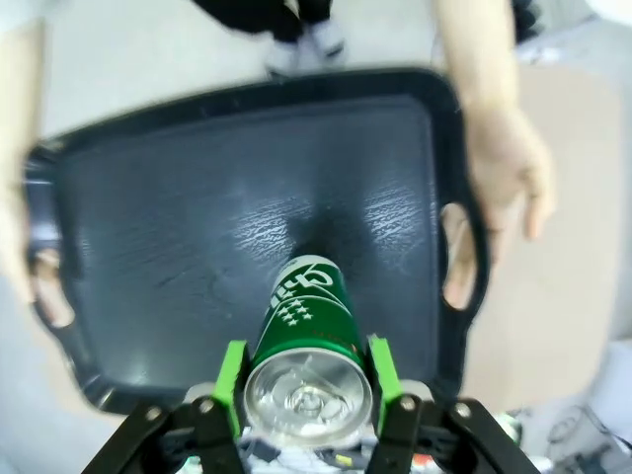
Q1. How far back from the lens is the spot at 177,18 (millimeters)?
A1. ~1149 mm

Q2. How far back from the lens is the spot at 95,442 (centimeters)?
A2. ~192.2 cm

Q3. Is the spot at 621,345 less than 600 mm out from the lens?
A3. no

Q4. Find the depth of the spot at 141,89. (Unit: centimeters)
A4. ~123.4 cm

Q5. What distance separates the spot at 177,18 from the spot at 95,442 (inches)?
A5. ~103.7 in

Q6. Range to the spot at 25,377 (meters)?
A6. ~1.819 m

